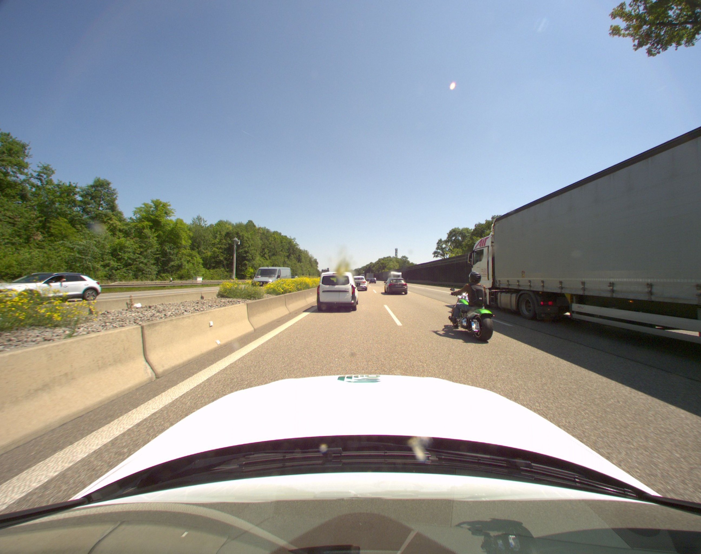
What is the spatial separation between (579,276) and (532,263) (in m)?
1.97

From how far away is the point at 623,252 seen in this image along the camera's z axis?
5764 mm

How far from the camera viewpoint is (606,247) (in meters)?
6.18

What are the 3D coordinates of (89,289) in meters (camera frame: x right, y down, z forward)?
(-14.60, 0.76, 14.41)

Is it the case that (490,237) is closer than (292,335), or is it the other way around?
(292,335)

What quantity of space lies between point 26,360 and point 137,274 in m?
42.4

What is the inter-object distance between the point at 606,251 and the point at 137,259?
48.4 m

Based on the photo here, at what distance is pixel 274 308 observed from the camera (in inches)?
380

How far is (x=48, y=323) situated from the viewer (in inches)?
161

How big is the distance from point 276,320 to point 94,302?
5128 mm

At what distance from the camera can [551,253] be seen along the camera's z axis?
7981 mm

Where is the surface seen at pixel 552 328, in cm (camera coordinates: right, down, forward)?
(582, 155, 777)

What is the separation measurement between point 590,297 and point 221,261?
63172 mm

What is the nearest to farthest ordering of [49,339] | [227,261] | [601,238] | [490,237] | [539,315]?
[49,339] → [601,238] → [539,315] → [490,237] → [227,261]

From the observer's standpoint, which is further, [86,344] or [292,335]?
[292,335]

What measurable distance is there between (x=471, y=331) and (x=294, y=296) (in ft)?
27.6

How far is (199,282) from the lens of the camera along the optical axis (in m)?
38.0

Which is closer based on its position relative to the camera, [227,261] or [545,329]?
[545,329]

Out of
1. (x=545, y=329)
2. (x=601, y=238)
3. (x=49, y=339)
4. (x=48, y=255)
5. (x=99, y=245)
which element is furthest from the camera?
(x=99, y=245)

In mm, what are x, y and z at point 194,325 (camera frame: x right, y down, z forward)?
(-3156, 968, 5133)

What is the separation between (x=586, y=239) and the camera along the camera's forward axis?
22.1 ft

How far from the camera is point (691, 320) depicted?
18.0ft

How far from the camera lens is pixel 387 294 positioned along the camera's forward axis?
23513mm
